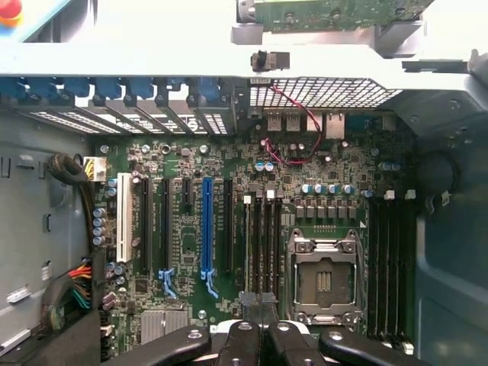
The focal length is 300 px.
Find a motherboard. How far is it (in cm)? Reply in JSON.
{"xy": [206, 223], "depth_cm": 29.3}
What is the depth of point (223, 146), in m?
0.302
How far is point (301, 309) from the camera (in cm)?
29.4
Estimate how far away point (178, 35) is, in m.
0.317
